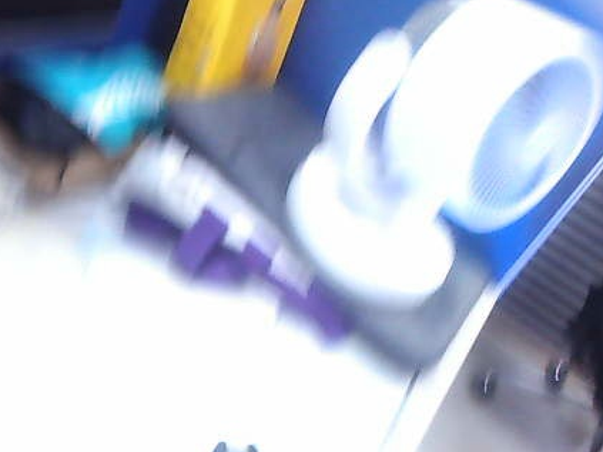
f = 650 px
Which is the more distant of point [415, 434] and point [33, 451]?
point [415, 434]
How far does point [63, 297] lie from the point of view of this shot?
about 565 mm
depth of point [483, 198]
about 625 mm
Estimate the distance from the camera to point [284, 190].
about 726 mm
Find the real distance, not the image one, between point [63, 297] and point [387, 166].
about 331 mm
Along the viewing direction, how far away is point [387, 166]?
about 657 mm
Distance of point [294, 237] from the lens?
about 694 mm
Measure point [415, 434] to point [483, 198], straight line.
about 232 mm
